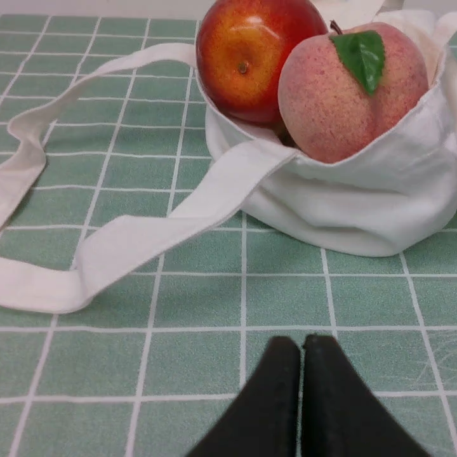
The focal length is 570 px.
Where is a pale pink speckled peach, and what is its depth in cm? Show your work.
Position in the image: (336, 116)
Endpoints: (314, 37), (383, 132)
Apparent span = sqrt((383 - 314)**2 + (132 - 37)**2) = 117 px
True span ~ 5.6 cm
Distance = focal length * true span / apparent span = 570 * 5.6 / 117 = 27.3 cm
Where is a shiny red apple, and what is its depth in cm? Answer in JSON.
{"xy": [251, 29], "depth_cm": 30.8}
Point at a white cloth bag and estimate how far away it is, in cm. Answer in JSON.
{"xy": [364, 205], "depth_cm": 30.1}
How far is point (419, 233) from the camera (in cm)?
31.5
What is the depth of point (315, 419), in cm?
9.4
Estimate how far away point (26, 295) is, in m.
0.295
